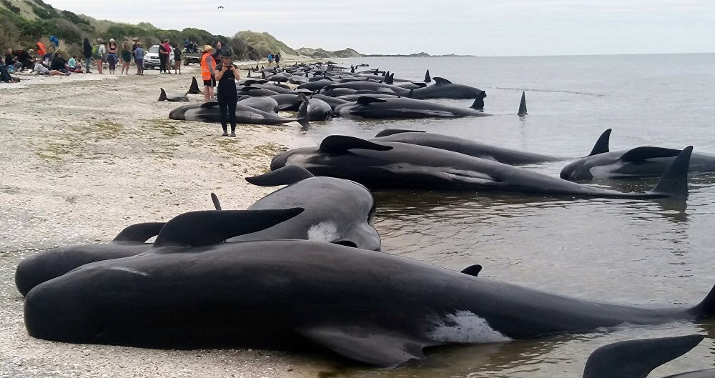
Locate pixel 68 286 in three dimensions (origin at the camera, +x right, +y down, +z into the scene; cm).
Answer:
(-165, 56, 393)

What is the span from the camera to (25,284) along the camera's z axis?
176 inches

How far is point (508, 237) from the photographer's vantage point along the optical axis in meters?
6.71

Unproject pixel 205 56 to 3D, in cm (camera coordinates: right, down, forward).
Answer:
(-417, -365, 1889)

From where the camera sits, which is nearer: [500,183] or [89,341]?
[89,341]

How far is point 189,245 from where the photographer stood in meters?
4.13

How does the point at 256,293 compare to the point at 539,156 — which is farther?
the point at 539,156

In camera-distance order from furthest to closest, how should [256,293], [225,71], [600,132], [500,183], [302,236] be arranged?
[600,132], [225,71], [500,183], [302,236], [256,293]

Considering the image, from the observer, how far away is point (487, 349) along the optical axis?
4.05m

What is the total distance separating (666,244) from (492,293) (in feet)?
10.3

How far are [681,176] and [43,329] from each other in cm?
718

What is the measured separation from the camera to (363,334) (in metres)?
3.87

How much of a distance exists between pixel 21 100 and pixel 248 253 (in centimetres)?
1426

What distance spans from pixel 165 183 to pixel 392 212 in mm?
2730

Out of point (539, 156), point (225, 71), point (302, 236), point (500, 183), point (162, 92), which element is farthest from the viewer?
point (162, 92)

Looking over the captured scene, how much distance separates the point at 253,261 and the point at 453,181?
507cm

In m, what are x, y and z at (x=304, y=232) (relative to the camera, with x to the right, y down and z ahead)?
(-0.43, 0.35, 5.58)

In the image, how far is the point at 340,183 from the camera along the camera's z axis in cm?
668

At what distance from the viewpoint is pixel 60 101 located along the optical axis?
1686 centimetres

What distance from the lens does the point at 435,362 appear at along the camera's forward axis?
3.91 m

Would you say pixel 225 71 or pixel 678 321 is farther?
pixel 225 71

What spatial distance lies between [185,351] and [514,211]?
4.81m

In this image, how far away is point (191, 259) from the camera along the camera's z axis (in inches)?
157
